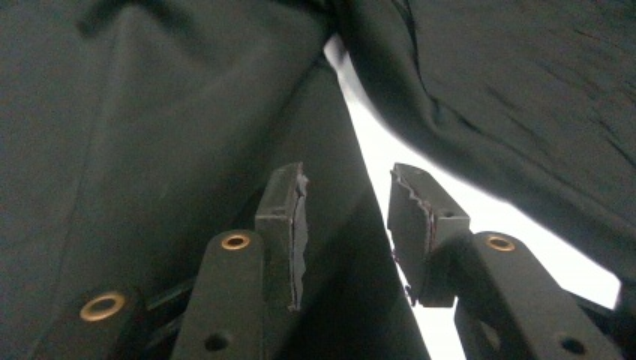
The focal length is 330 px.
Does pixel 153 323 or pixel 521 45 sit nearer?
pixel 153 323

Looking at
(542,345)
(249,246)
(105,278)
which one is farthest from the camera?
(105,278)

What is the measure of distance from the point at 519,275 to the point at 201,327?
0.057 metres

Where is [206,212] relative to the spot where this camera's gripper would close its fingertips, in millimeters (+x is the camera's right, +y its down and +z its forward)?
(-54, 10, 16)

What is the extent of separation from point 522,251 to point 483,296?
0.014 m

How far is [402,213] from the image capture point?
0.089 m

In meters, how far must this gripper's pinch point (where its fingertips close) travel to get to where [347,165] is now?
0.033

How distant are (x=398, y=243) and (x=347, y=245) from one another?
33mm

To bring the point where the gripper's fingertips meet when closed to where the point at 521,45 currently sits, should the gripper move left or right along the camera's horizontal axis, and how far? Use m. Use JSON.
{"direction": "right", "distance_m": 0.103}

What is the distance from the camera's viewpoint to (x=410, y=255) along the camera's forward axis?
85mm

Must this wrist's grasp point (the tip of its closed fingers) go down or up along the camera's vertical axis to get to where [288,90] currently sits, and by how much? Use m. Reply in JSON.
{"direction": "up", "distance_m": 0.047}

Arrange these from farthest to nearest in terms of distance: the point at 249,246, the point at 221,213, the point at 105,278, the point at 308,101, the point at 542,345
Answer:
the point at 308,101 > the point at 221,213 > the point at 105,278 > the point at 249,246 > the point at 542,345

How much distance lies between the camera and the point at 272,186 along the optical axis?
0.288ft

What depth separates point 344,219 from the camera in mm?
129

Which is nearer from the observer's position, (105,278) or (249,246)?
(249,246)

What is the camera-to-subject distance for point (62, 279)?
101 mm

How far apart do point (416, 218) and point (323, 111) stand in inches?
3.66

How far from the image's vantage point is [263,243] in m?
0.076

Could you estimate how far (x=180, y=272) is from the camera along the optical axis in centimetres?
11.5

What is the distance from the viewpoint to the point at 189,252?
11.9 centimetres

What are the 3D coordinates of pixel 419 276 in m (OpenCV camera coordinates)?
(0.025, 0.023, 0.079)

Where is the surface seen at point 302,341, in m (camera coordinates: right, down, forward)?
(-0.005, 0.052, 0.106)

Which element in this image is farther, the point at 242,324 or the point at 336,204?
the point at 336,204

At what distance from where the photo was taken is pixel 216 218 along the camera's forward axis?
0.129 meters

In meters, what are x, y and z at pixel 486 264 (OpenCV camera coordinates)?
(0.033, 0.016, 0.063)

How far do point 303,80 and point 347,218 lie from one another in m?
0.078
